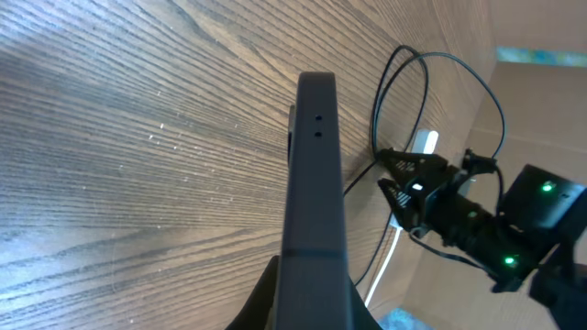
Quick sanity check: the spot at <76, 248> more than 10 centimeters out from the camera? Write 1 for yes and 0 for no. 1
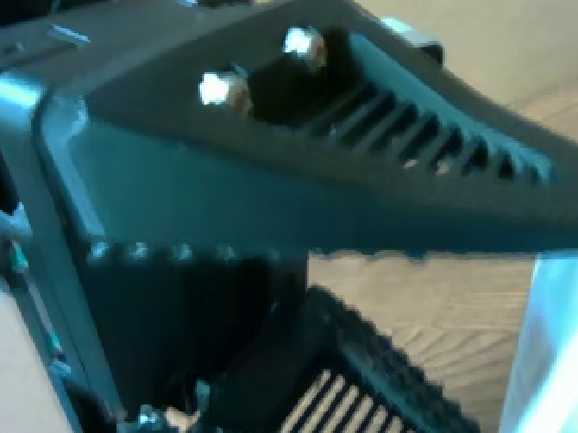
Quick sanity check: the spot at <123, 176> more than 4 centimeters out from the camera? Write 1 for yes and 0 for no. 1
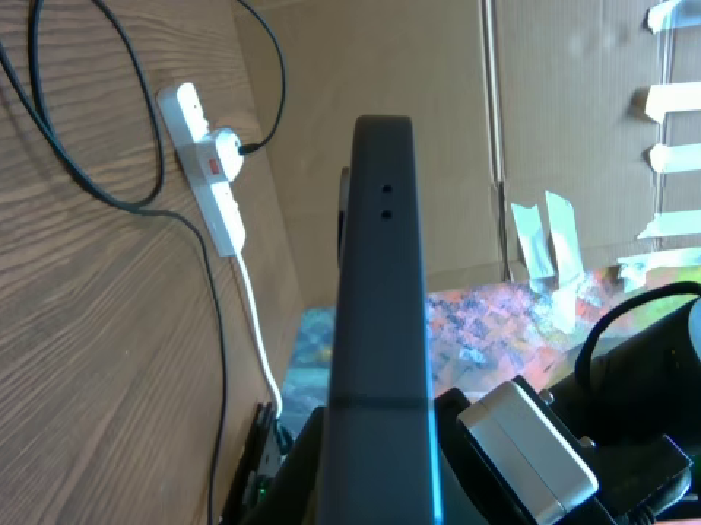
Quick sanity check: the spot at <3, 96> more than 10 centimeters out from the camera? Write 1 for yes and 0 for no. 1
